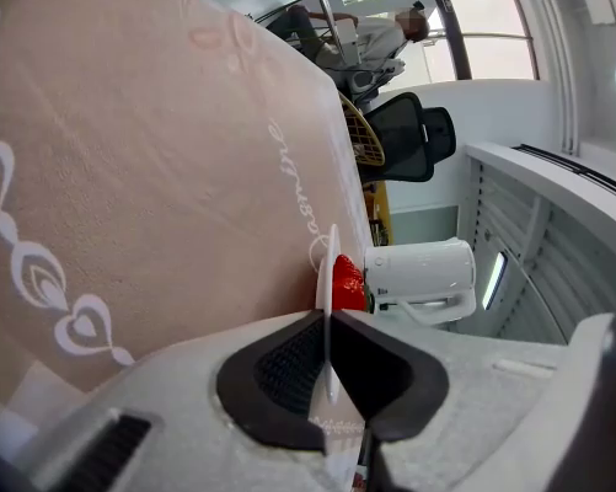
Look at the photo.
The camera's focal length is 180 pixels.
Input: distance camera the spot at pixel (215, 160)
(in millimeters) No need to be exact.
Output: 84 millimeters
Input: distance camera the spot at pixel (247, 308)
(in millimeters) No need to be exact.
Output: 100 millimeters
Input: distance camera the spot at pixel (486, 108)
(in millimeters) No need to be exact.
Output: 1865 millimeters
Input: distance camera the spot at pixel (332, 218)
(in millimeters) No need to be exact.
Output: 244 millimeters
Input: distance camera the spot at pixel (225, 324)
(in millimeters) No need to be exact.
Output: 85 millimeters
